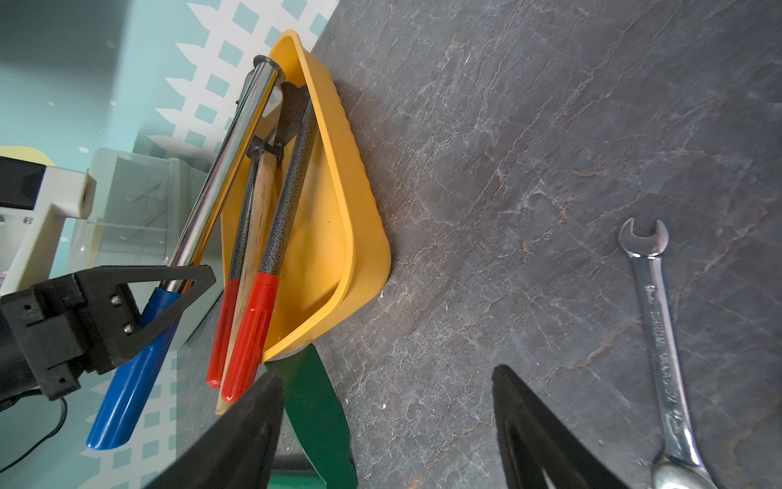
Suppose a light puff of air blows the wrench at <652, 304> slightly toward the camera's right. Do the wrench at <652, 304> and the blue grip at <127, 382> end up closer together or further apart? further apart
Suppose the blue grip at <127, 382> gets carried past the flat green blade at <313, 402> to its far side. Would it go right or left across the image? right
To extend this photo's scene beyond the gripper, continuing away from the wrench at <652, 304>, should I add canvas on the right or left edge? left
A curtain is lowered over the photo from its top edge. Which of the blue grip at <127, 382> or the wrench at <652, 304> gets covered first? the wrench
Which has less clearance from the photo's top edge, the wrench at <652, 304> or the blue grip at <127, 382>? the wrench
